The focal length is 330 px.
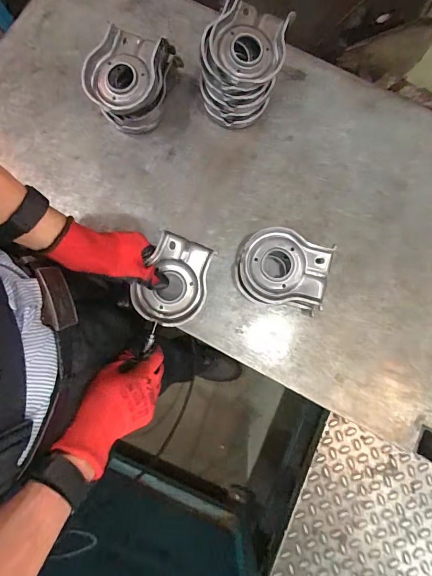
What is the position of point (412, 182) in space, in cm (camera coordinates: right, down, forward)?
(31.3, -17.3, 50.6)

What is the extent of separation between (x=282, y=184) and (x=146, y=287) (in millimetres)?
263

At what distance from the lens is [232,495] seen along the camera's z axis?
1189mm

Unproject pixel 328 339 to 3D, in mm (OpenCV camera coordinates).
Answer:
(162, 67, 496)

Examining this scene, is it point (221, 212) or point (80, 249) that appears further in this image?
point (221, 212)

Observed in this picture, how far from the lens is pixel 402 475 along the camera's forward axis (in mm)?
933

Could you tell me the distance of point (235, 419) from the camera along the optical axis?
1.248m

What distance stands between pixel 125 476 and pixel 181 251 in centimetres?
86.5

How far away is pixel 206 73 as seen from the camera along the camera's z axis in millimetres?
423

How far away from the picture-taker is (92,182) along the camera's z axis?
1.662ft

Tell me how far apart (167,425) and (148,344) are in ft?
2.778

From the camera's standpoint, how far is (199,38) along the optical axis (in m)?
0.521

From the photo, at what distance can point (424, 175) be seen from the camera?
50.5 centimetres

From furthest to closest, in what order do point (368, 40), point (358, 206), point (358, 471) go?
point (368, 40), point (358, 471), point (358, 206)

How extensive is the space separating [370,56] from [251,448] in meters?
1.444

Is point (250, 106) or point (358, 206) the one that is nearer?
point (250, 106)

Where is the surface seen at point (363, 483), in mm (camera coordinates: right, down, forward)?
(375, 477, 934)

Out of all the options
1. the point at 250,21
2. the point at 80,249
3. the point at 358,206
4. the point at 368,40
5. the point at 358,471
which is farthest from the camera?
the point at 368,40

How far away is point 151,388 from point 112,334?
0.087 meters

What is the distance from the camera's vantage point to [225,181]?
0.507m

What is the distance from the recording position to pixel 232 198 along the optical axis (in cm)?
50.7

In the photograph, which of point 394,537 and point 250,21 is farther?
point 394,537

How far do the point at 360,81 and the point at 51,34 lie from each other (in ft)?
1.805
